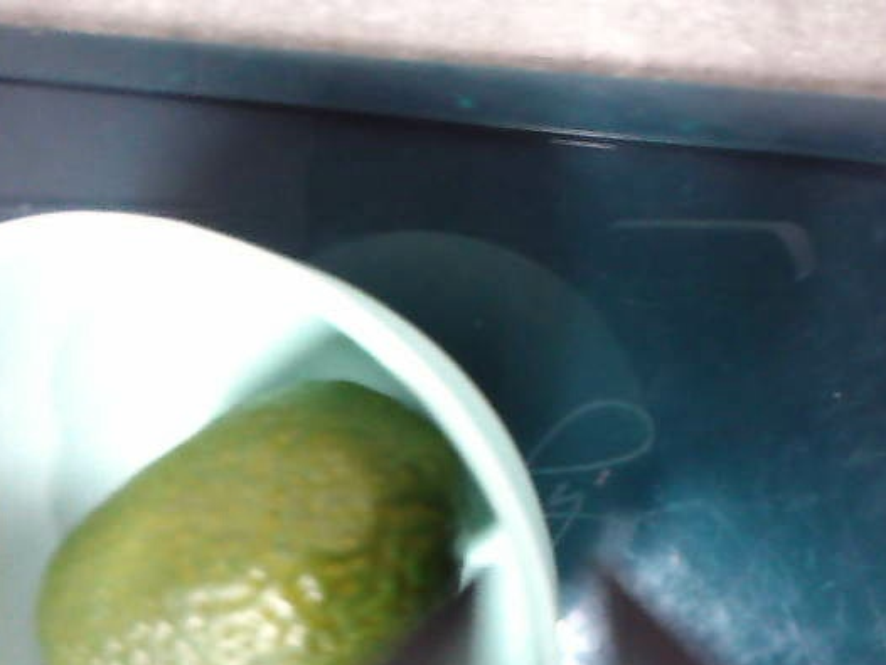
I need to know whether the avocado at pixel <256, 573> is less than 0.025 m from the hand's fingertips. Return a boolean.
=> false
